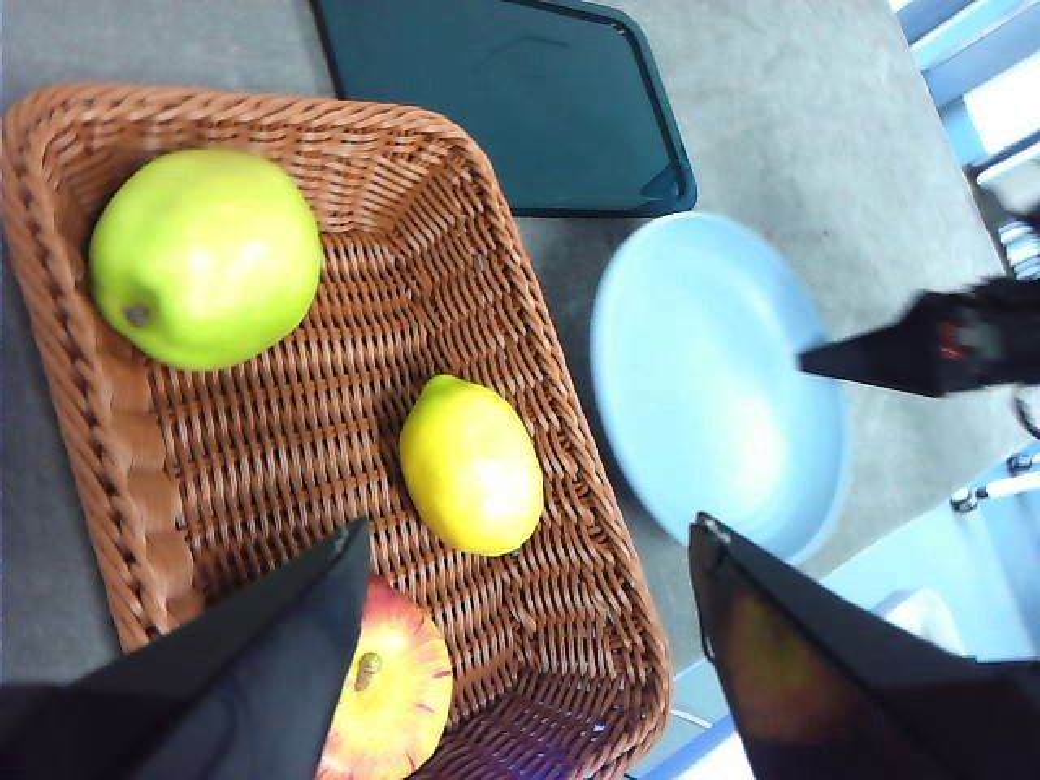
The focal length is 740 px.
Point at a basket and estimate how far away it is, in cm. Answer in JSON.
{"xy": [569, 537], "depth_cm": 33.3}
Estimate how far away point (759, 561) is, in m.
0.109
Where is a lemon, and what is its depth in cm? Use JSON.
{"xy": [470, 463], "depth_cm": 29.3}
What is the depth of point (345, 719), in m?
0.223
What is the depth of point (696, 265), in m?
0.478
